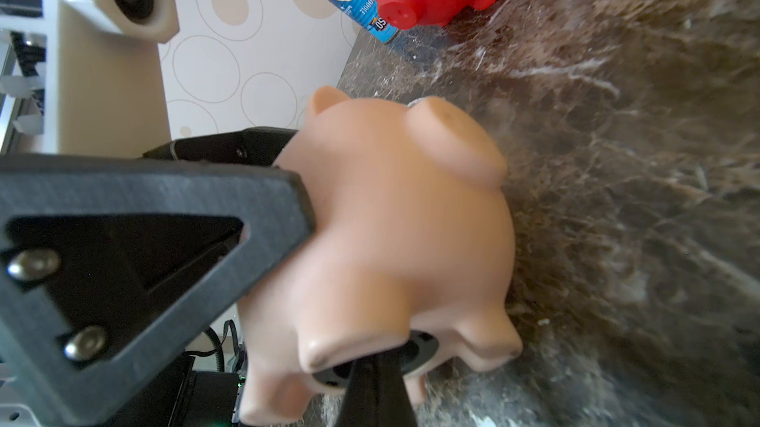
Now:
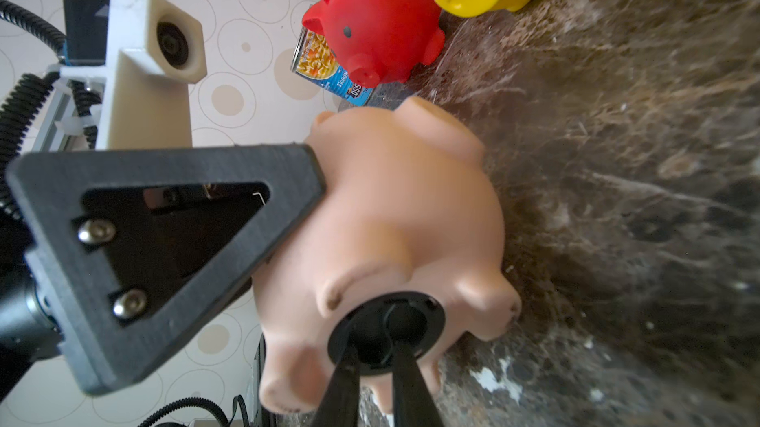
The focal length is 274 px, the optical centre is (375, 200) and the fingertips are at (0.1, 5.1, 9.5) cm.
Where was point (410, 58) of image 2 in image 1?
out of view
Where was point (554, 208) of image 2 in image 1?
[626, 274]
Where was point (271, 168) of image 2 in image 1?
[248, 202]
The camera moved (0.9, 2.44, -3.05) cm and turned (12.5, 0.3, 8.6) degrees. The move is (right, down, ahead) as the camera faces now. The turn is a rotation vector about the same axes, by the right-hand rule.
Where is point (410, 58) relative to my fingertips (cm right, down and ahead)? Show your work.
Match in image 1: out of view, so can't triangulate
Depth by eye ≈ 23.3 cm
Right of the camera ≈ 2.9 cm
Down from the camera ≈ -11.3 cm
From the fingertips = (right, down, depth) − fingertips = (2.9, -11.3, 23.3) − (0.1, 5.1, 9.5) = (2.8, -16.4, 13.8) cm
Between the fingers? no
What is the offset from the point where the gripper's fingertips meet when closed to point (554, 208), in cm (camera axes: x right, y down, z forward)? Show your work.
Match in image 1: (626, 274)
Lens distortion: small
Without the rotation = (626, 274) rotated by (-12.5, -0.3, -8.6) degrees = (655, 300)
Disparity in x = 655 − 554 = 101 px
Pixels from centre = 655 − 375 = 280 px
Depth = (focal length × move right − pixels from centre × move ahead) ÷ disparity = (274 × 0.9 − 280 × (-3.05)) ÷ 101 = (246.6 − (-854)) ÷ 101 = 1100.6 ÷ 101 = 10.9 cm
Right of the camera = (x − centre x) × depth ÷ focal length = (554 − 375) × 10.9 ÷ 274 = 7.1 cm
Down from the camera = (y − centre y) × depth ÷ focal length = (208 − 200) × 10.9 ÷ 274 = 0.3 cm
From the fingertips = (right, down, depth) − fingertips = (7.1, 0.3, 10.9) − (0.1, 5.1, 9.5) = (7.0, -4.8, 1.4) cm
Between the fingers? no
